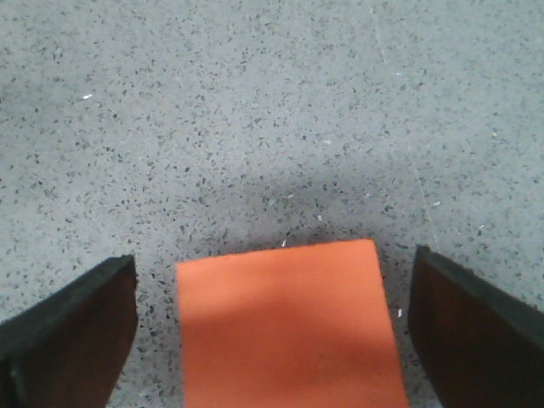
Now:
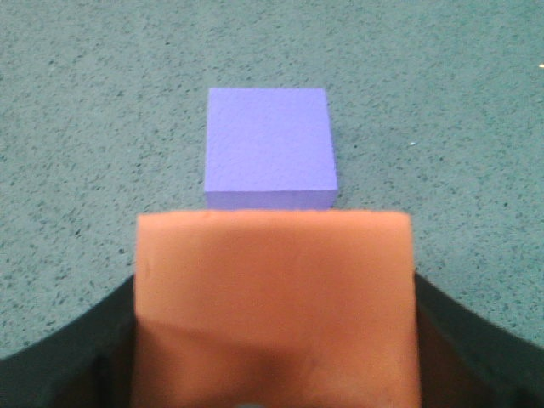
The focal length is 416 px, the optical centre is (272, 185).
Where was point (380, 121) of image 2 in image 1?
[43, 69]
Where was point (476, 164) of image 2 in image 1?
[163, 117]
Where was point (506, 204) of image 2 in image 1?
[189, 168]
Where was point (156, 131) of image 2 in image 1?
out of view
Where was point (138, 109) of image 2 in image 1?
out of view
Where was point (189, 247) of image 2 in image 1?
moved
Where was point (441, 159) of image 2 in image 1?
[116, 114]
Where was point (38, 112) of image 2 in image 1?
out of view
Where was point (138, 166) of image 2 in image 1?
out of view
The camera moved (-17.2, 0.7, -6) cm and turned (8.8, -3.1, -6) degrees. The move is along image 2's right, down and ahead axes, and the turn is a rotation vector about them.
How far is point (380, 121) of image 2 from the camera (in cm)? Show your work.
Same point in image 1: (43, 69)
Lens distortion: small
Without the rotation = (43, 69) rotated by (-8.8, 3.1, 6) degrees = (88, 117)
Parallax in x = 88 − 380 = -292 px
Pixels from centre = 88 − 272 = -184 px
Depth = (focal length × move right − pixels from centre × move ahead) / parallax = (416 × (-17.2) − (-184) × (-6)) / (-292) = (-7155.2 − 1104) / (-292) = -8259.2 / (-292) = 28.3 cm
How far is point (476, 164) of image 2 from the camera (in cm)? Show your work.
Same point in image 1: (163, 117)
Lens distortion: small
Without the rotation = (163, 117) rotated by (-8.8, 3.1, 6) degrees = (192, 172)
Parallax in x = 192 − 476 = -284 px
Pixels from centre = 192 − 272 = -80 px
Depth = (focal length × move right − pixels from centre × move ahead) / parallax = (416 × (-17.2) − (-80) × (-6)) / (-284) = (-7155.2 − 480) / (-284) = -7635.2 / (-284) = 26.9 cm
